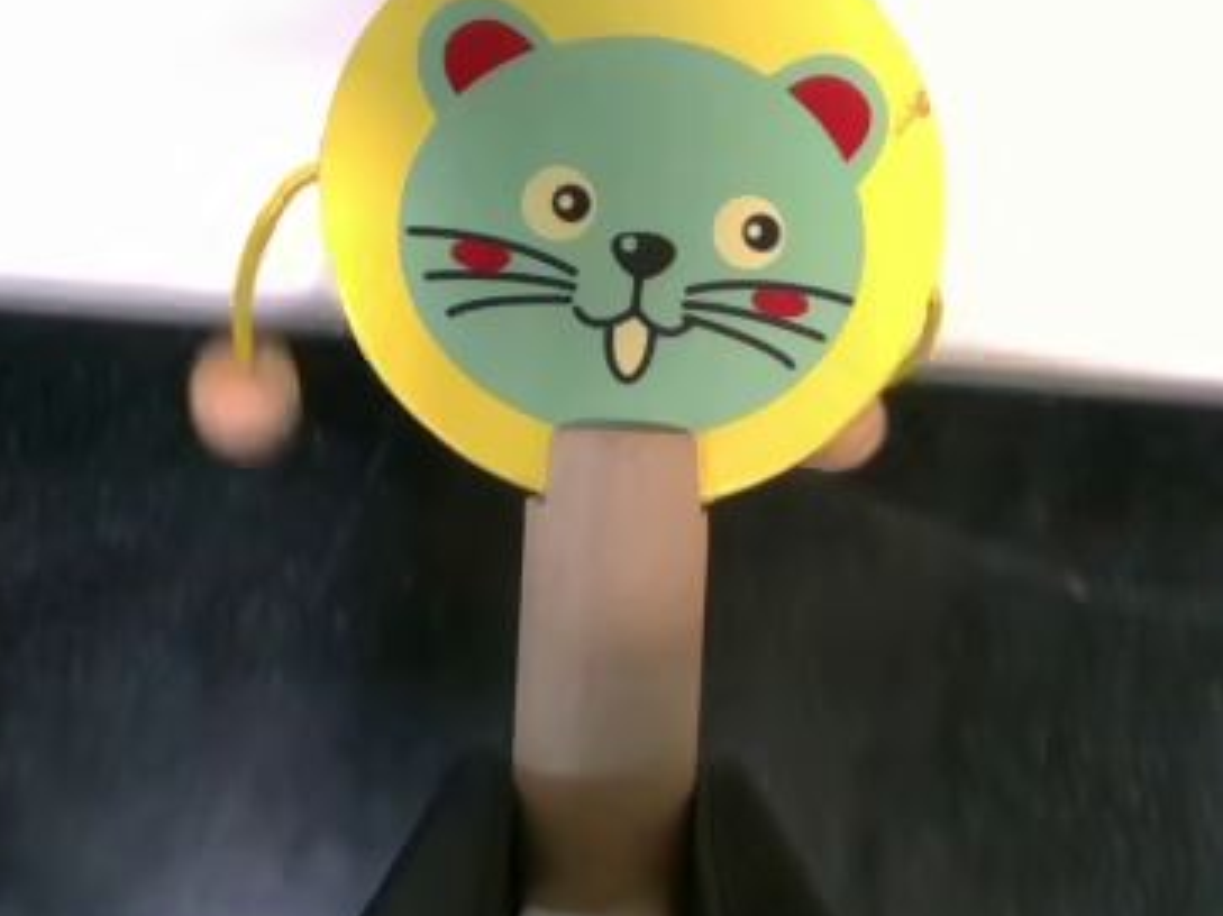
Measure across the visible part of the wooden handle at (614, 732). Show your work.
Actual span ≈ 1.5 cm
Edge pixels: (517, 728), (696, 737)
Span in pixels = √((696 − 517)² + (737 − 728)²) = 179 px
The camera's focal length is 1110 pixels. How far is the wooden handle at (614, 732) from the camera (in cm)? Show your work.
Distance = focal length × actual span ÷ span in pixels = 1110 × 1.5 ÷ 179 = 9.3 cm
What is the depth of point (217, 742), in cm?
21.6
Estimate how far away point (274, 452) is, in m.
0.228
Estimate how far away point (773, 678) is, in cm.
23.8
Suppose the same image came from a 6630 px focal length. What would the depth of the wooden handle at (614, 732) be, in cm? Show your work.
Distance = focal length × actual span ÷ span in pixels = 6630 × 1.5 ÷ 179 = 55.6 cm
